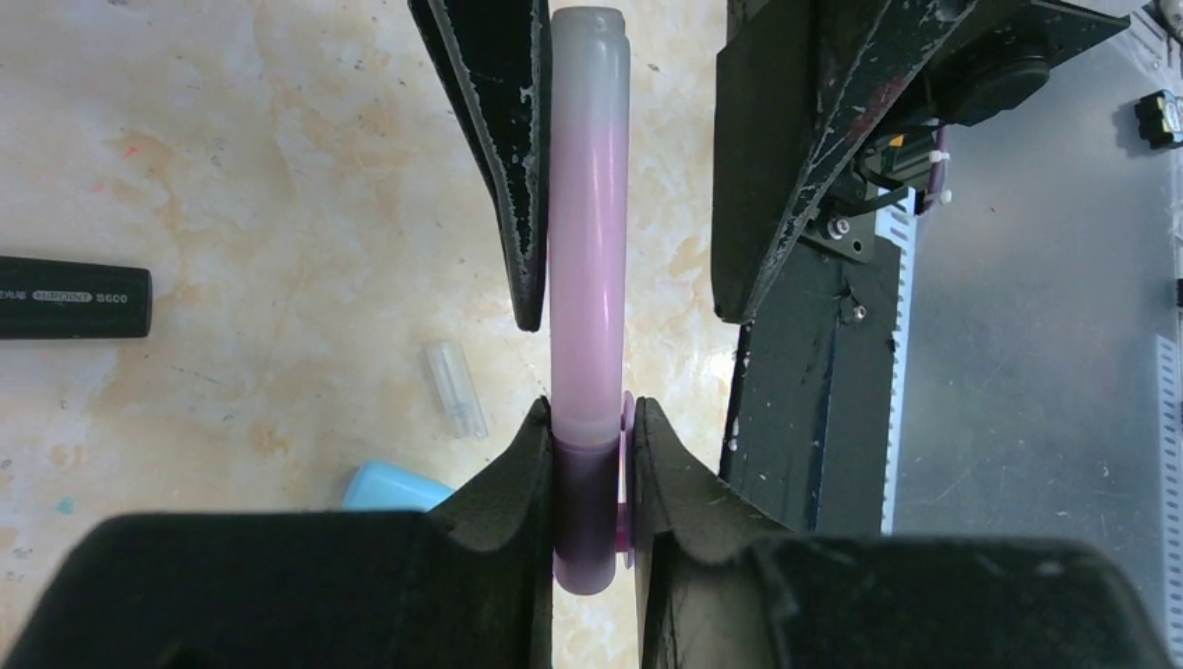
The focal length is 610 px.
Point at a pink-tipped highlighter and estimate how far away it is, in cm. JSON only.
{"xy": [589, 103], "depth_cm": 9.8}
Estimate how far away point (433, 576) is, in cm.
3.8
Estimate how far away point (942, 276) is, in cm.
42.3
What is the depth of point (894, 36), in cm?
9.4
